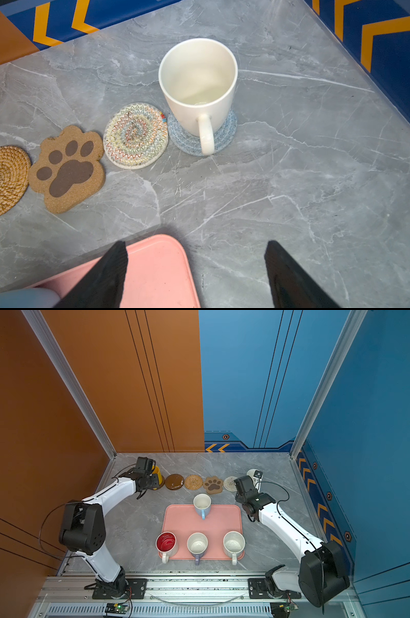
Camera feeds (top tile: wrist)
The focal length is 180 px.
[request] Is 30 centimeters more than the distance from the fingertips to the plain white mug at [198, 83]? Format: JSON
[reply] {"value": true}
